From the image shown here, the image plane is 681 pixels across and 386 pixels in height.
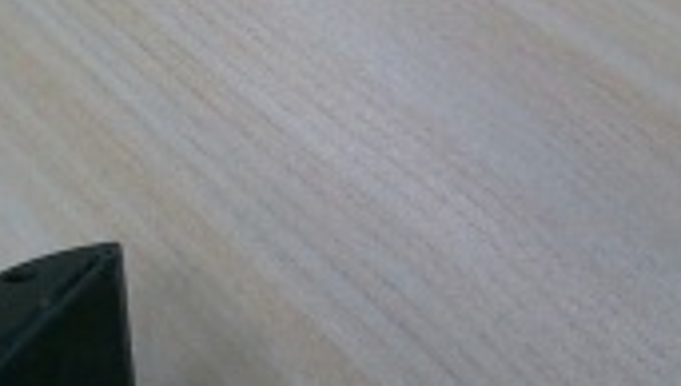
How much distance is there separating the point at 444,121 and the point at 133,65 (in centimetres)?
4.5

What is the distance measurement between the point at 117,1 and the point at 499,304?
0.239ft

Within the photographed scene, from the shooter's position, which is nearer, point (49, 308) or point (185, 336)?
point (49, 308)

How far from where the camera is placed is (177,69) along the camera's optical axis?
12.6 cm

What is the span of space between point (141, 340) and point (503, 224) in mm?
47

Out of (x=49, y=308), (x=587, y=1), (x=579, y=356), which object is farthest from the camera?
(x=587, y=1)

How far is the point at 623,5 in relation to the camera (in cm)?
12.4

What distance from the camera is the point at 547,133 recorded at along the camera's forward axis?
0.115 metres

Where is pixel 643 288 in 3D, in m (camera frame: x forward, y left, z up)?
(0.103, -0.037, -0.012)

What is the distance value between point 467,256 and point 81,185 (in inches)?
2.03

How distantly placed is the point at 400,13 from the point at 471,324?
49mm

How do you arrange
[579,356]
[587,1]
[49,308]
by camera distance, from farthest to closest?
1. [587,1]
2. [579,356]
3. [49,308]

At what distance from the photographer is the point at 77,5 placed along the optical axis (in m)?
0.133

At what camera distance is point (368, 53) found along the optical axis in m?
0.124

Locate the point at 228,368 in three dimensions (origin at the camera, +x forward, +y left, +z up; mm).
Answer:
(104, 13, -21)

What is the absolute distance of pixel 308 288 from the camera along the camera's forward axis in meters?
0.108

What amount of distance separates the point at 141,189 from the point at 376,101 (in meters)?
0.033

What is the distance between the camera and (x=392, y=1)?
5.04 inches

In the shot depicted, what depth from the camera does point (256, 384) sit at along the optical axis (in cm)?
10.3

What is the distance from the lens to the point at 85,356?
2.98 inches

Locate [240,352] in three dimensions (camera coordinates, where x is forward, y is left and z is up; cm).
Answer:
(10.5, 1.2, -1.9)

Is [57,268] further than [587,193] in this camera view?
No

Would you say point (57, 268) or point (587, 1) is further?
point (587, 1)
